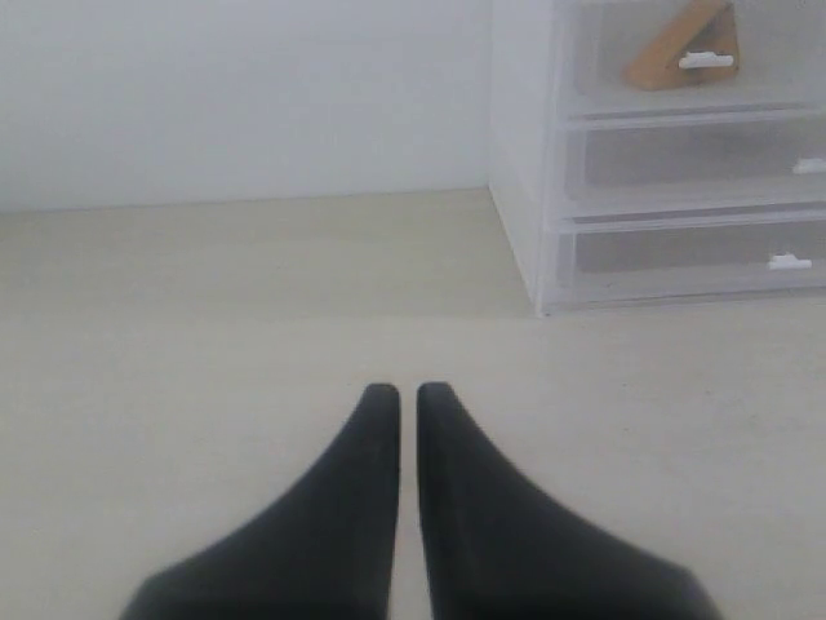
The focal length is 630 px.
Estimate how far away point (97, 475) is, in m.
0.366
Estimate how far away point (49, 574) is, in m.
0.313
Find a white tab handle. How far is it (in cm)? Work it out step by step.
Location: (695, 58)
Opposite edges: (680, 60), (733, 60)
Size in pixels = 733 − 680 = 53 px
Actual size ≈ 3.3 cm
Depth = focal length × actual size ÷ size in pixels = 630 × 3.3 ÷ 53 = 39.2 cm
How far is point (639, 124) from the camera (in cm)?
41.2
